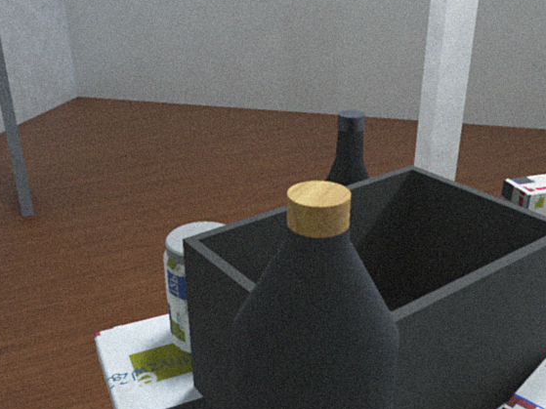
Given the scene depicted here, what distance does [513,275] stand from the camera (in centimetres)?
51.6

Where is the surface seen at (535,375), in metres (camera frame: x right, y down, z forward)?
(0.248, 0.161, 0.583)

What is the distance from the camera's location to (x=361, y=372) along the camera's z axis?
28.9 cm

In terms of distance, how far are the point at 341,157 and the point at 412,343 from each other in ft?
0.93

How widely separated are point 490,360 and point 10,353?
171.4cm

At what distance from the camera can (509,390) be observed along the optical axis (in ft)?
1.95

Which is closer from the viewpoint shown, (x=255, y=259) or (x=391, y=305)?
(x=255, y=259)

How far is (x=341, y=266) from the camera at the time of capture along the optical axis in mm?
290

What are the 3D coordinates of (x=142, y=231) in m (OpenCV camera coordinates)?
(-0.567, 0.119, 2.630)

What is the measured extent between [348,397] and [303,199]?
9.7cm

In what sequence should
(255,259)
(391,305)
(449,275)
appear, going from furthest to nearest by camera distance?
(391,305) → (449,275) → (255,259)

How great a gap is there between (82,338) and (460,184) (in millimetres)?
1605

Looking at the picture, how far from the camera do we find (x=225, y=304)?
0.51 m

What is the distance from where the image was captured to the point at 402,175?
68.9 centimetres

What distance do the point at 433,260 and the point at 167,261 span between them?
30.3 cm

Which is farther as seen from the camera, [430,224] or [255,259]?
[430,224]

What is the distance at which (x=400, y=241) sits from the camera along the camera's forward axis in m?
0.73

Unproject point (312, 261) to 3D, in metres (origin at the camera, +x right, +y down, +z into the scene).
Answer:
(0.018, 0.027, 0.288)

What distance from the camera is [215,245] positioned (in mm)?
560

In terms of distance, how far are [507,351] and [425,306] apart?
0.528ft

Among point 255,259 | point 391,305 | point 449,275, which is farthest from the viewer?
point 391,305

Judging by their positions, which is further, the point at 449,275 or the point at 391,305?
the point at 391,305

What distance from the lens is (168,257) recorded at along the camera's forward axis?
635 mm
